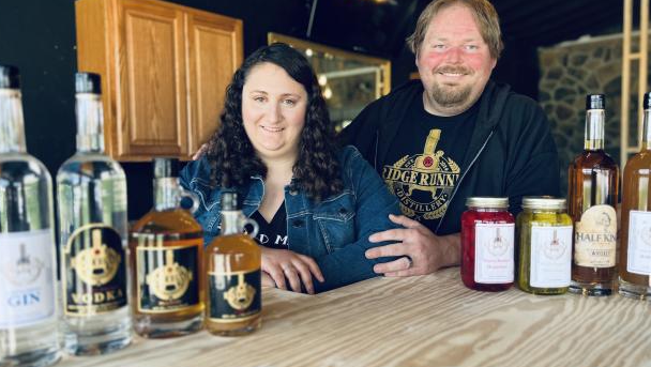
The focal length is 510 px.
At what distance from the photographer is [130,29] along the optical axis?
8.68 ft

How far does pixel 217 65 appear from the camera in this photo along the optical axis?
3087mm

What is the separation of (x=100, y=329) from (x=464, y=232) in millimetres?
644

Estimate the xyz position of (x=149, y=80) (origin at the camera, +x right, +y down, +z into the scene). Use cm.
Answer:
(-94, -55, 273)

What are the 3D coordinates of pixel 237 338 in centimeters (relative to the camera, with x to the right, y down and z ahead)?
(-12, 21, 70)

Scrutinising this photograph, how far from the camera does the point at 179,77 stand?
2.88 meters

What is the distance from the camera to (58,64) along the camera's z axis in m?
2.67

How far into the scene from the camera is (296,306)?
2.77 feet

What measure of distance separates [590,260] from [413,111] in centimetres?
98

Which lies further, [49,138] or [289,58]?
[49,138]

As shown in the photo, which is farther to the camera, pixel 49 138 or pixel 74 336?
pixel 49 138

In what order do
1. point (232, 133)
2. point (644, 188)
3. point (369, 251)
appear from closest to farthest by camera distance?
1. point (644, 188)
2. point (369, 251)
3. point (232, 133)

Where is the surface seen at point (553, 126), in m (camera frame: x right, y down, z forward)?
(2.94, -0.73, 6.52)

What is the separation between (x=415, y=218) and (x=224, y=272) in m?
1.02

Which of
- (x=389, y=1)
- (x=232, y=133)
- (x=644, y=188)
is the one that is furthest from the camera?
(x=389, y=1)

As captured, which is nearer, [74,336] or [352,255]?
[74,336]

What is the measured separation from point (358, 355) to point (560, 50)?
264 inches

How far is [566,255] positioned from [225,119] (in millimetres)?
933

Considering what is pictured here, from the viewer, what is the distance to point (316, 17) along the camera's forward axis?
389 centimetres

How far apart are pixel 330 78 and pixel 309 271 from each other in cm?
319

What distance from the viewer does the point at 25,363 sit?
1.93 ft

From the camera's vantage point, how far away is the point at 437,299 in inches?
35.3

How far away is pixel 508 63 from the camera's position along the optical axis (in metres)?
5.80
